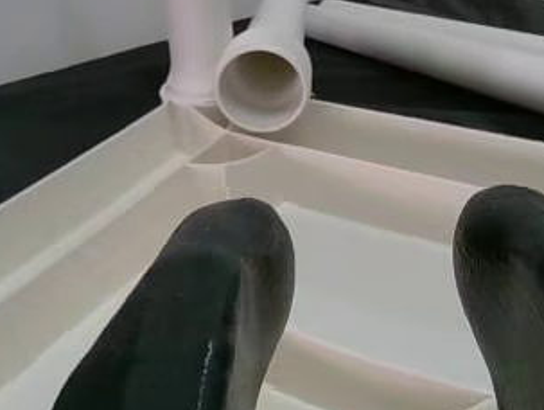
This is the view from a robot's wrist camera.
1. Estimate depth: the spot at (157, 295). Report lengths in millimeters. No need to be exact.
Around 71 mm
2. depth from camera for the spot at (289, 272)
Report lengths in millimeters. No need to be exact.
Around 101 mm
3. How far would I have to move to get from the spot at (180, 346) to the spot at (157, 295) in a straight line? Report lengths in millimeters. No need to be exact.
Around 8 mm
